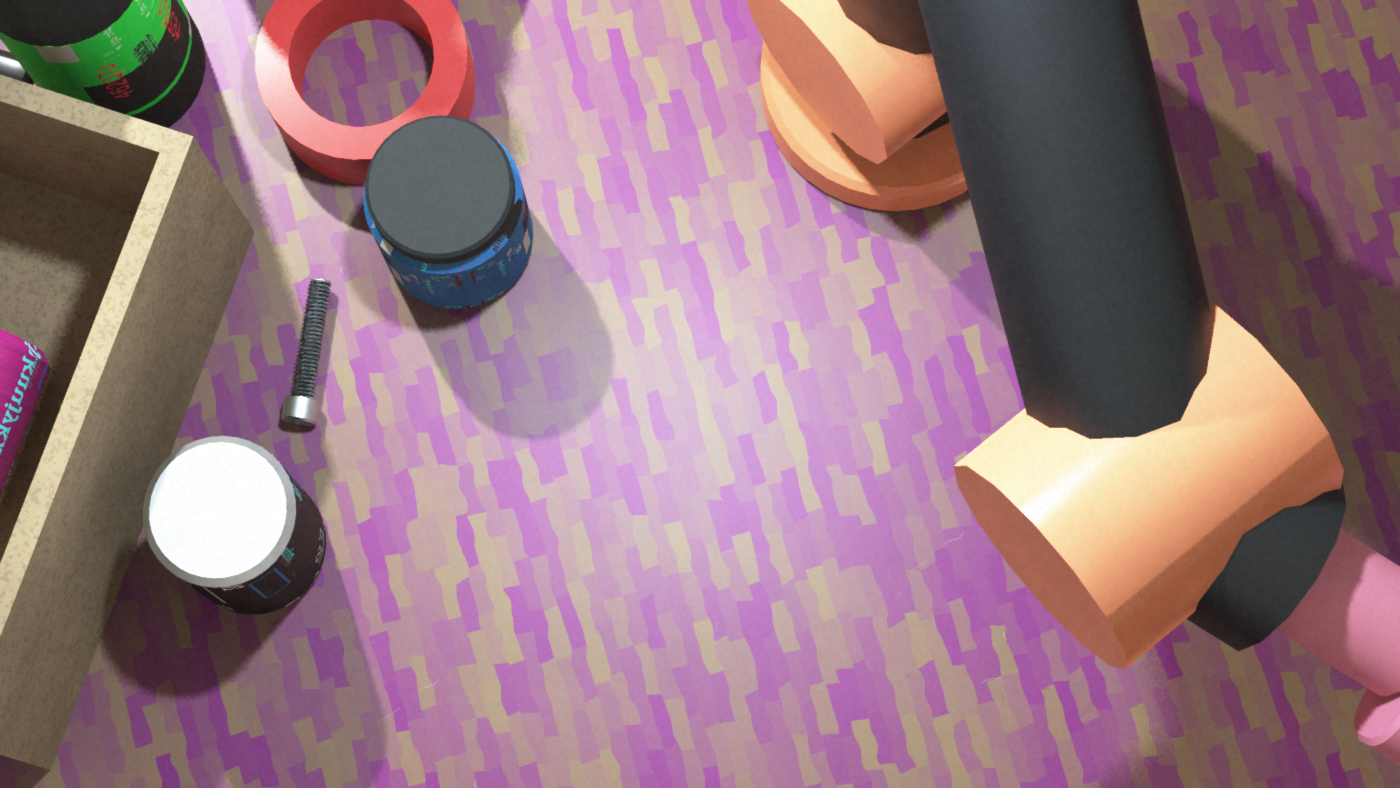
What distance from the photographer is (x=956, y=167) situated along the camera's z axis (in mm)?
1423

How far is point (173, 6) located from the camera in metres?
1.391

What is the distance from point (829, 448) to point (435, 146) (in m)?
0.260

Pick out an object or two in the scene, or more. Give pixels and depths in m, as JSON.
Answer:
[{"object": "jar", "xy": [448, 212], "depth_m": 1.354}, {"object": "can", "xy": [234, 525], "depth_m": 1.312}]

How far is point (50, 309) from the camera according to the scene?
4.743 ft

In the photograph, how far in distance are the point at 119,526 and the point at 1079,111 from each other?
578 millimetres

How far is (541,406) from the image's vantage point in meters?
1.435

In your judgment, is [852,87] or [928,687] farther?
[928,687]

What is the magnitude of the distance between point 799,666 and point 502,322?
24.0 cm

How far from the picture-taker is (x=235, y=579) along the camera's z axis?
4.293 feet

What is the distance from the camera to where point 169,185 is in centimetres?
128.5

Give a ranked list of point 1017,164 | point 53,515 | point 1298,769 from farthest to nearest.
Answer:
point 1298,769 > point 53,515 > point 1017,164

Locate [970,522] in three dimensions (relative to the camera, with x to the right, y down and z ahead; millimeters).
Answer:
(140, 67, 1420)

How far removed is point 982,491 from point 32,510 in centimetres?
44.2

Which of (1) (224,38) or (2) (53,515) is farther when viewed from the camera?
(1) (224,38)

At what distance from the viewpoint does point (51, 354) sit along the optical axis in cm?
144.1

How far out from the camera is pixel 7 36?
1.318 metres

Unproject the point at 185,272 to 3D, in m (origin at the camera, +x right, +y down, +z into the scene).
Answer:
(-0.254, -0.060, 1.351)
